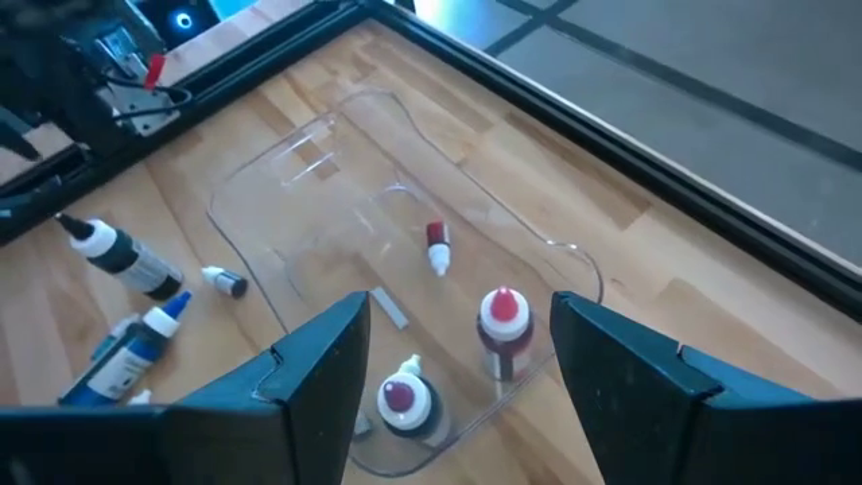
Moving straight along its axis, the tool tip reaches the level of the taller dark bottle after 0.226 metres.
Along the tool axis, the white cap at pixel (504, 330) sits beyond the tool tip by 0.113 metres.
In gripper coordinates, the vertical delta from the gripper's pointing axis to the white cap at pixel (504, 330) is 0.075 metres down.
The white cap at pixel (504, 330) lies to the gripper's right.
